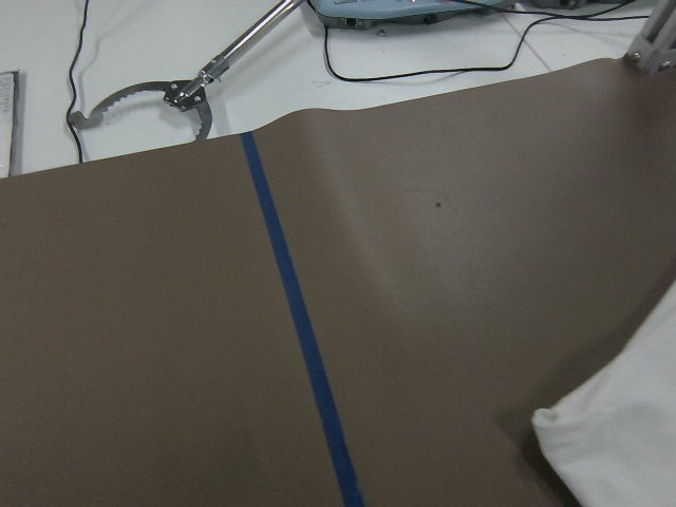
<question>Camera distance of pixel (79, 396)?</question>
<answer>27.8 centimeters.</answer>
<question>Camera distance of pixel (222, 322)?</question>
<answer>30.6 centimeters.</answer>
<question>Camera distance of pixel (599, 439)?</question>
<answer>27.2 centimeters.</answer>
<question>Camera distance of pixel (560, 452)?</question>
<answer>26.9 centimeters.</answer>
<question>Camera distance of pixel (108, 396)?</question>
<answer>27.8 centimeters.</answer>
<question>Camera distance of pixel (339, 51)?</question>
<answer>63.6 centimeters.</answer>
